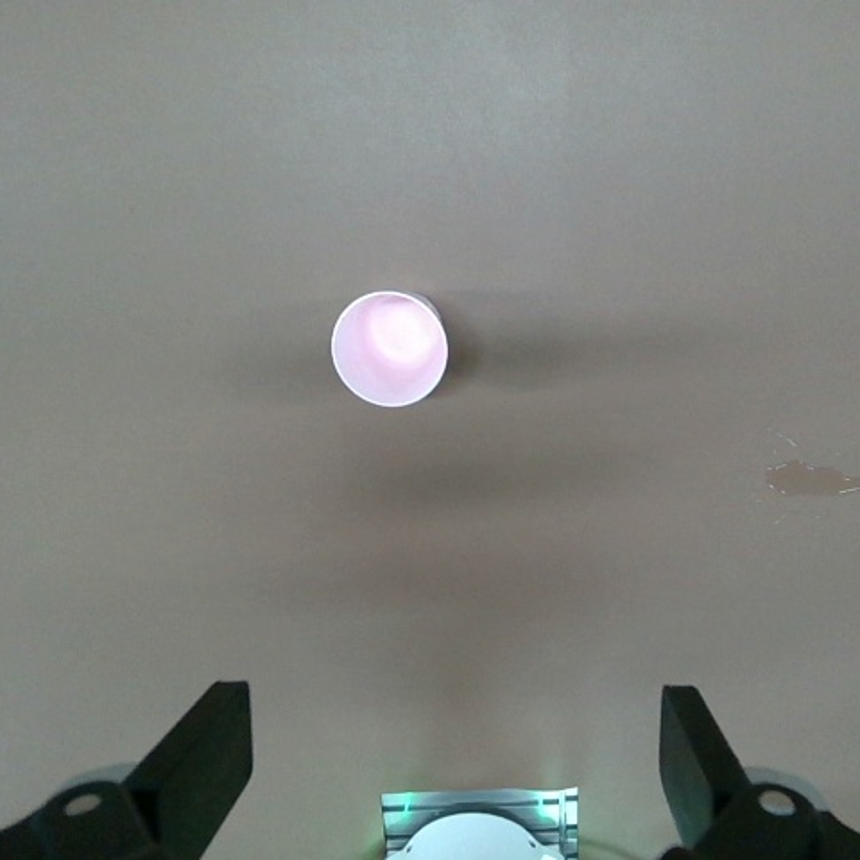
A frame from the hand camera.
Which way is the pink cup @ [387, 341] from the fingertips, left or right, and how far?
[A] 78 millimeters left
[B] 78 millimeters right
A
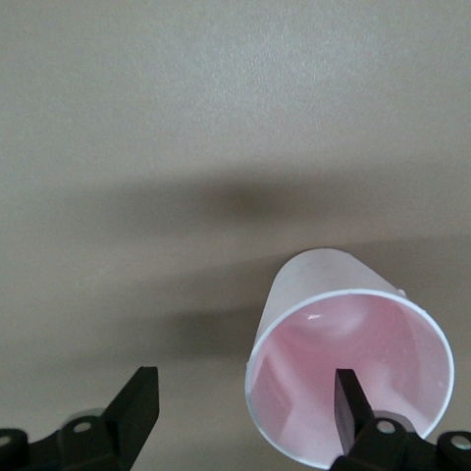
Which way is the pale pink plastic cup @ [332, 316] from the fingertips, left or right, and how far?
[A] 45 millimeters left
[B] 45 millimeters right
B
